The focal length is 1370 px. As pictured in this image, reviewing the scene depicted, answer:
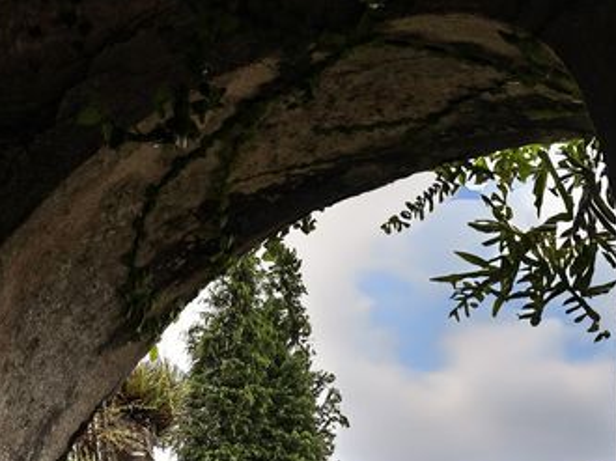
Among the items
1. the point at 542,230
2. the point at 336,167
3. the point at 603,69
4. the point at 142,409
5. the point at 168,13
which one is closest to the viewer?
the point at 603,69

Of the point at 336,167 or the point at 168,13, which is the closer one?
the point at 168,13

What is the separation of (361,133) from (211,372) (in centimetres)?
1876

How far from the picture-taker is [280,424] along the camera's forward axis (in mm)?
21168

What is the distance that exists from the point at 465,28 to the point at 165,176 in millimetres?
714

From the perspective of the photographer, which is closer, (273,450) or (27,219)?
(27,219)

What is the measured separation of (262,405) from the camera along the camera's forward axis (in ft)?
68.6

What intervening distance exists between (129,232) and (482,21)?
93 cm

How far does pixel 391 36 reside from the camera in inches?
92.9

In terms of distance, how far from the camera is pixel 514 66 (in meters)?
2.40

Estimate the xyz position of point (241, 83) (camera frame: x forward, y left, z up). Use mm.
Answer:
(2443, 118, 262)

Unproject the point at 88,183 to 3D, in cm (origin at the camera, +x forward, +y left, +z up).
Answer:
(256, 41, 9)

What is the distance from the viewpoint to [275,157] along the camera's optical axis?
2.80 meters

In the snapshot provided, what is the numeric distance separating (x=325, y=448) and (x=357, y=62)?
63.4 ft

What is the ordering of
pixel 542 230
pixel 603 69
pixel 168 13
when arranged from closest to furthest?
pixel 603 69 → pixel 168 13 → pixel 542 230

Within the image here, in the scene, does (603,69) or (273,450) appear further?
(273,450)

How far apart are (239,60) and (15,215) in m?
0.52

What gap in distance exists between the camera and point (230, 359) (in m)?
21.3

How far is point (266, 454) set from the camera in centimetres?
2072

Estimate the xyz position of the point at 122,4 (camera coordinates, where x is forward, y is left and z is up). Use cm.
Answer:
(250, 34, 41)

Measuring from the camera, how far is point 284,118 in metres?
2.63

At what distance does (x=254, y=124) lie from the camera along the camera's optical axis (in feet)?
8.45

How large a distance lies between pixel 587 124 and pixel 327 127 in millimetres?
507
